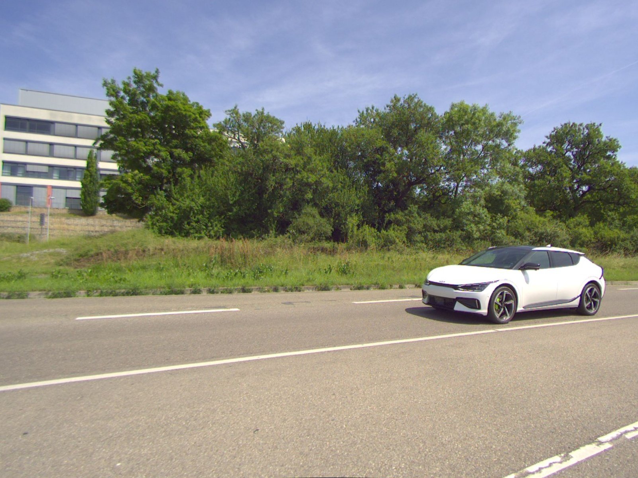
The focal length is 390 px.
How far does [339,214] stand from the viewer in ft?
86.1

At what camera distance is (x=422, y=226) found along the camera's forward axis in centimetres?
2602

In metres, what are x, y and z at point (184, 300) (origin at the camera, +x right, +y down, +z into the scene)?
(-3.25, 1.45, 9.66)

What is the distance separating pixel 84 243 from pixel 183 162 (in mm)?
11104

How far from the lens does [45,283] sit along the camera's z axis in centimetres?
1080

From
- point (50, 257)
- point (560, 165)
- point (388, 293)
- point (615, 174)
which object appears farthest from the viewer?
point (560, 165)

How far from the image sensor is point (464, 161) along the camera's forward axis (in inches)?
1047

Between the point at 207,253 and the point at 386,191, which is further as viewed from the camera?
the point at 386,191

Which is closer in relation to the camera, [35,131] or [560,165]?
[560,165]

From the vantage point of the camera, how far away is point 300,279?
1282 centimetres

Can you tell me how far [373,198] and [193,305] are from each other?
74.6 ft

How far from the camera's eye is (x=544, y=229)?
2651 centimetres

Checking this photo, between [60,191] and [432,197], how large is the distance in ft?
242

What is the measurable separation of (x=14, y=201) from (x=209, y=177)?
64721mm

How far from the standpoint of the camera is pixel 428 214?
2614 cm

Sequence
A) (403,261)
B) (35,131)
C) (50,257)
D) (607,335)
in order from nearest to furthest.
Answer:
(607,335)
(403,261)
(50,257)
(35,131)

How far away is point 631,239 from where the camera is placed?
29410 millimetres

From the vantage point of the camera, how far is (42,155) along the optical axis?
249ft

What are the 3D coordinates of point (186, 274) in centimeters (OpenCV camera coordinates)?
(-428, 111, 1294)

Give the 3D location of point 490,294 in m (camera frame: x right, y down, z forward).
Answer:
(3.45, 1.08, 7.77)

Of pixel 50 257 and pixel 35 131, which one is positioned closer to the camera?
pixel 50 257

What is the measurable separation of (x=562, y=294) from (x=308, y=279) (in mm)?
7397

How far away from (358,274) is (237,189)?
13603mm
